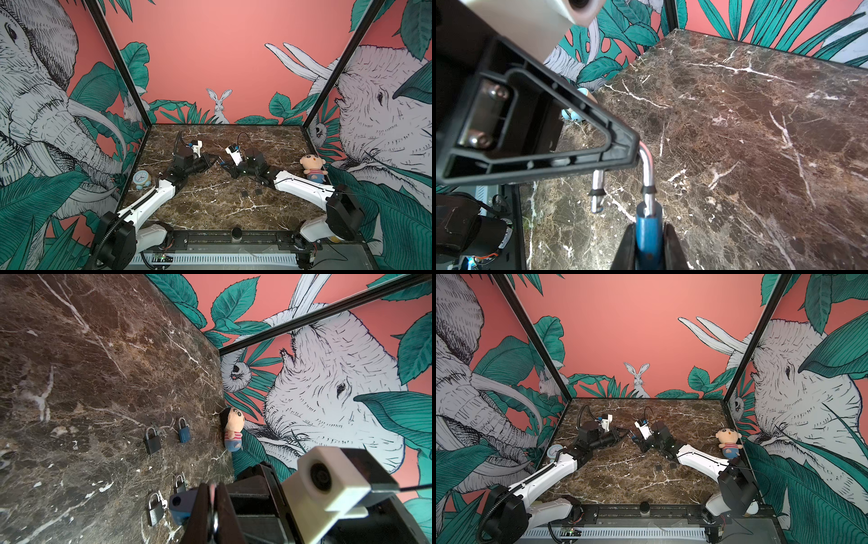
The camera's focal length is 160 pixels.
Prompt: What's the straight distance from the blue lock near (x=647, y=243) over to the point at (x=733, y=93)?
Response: 38.4 cm

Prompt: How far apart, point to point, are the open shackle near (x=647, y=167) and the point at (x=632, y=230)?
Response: 3.1 cm

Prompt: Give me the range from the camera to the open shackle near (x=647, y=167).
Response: 7.7 cm

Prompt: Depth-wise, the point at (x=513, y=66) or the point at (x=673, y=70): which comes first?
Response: the point at (x=513, y=66)

